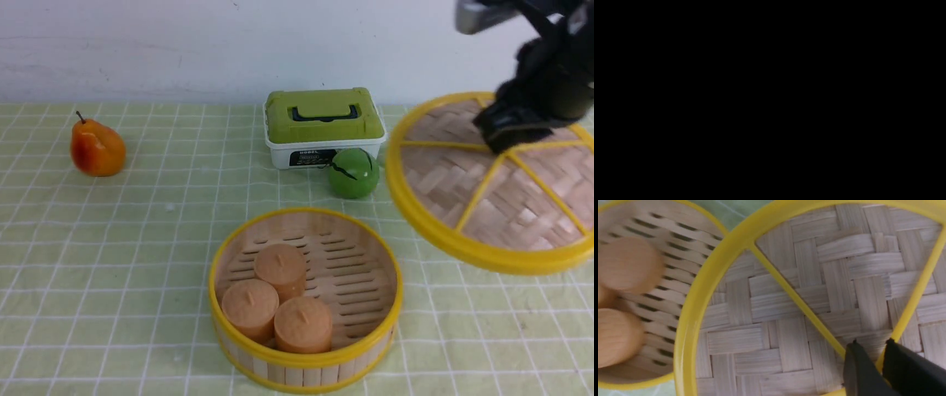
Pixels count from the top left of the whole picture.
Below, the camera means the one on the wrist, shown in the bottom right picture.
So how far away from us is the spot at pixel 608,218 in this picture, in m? 0.30 m
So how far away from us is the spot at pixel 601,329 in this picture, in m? 0.25 m
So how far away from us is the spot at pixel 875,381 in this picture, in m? 0.08 m
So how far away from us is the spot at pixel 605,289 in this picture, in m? 0.27 m
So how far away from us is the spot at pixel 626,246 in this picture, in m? 0.28 m
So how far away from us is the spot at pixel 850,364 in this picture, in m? 0.10 m
